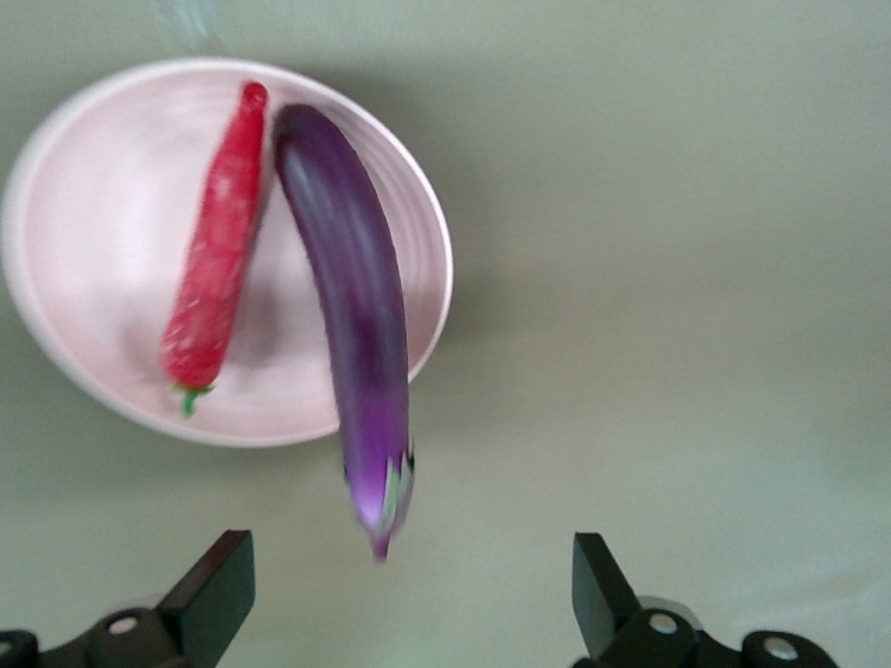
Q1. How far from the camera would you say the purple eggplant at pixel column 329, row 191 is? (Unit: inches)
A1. The camera is 8.9 inches from the purple eggplant at pixel column 329, row 191.

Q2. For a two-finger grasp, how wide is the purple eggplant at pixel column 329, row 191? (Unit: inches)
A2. 1.4 inches, roughly.

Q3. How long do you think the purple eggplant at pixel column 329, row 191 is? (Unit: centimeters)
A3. Around 21.1 centimeters, longest side.

